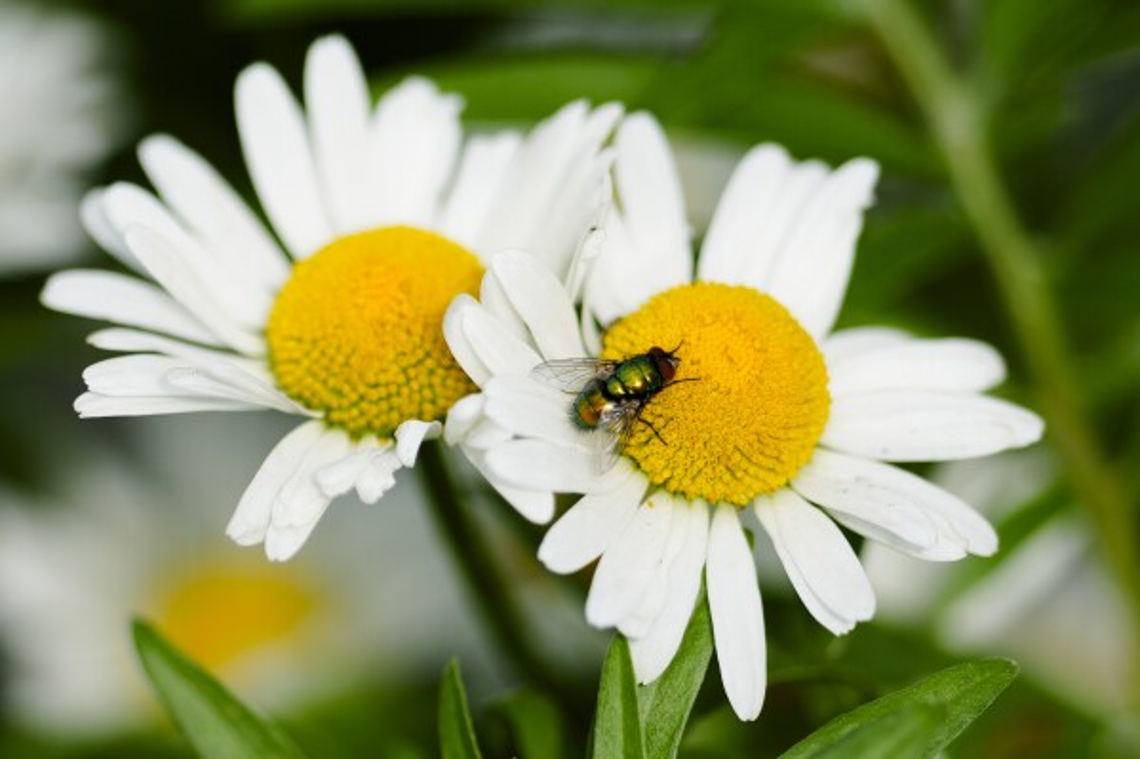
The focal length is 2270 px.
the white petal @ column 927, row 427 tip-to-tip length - 1.6 cm.
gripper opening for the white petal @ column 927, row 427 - 0.5 cm.
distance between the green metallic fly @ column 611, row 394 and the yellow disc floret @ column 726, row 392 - 1.0 cm.
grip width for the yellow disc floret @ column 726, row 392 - 1.6 cm.
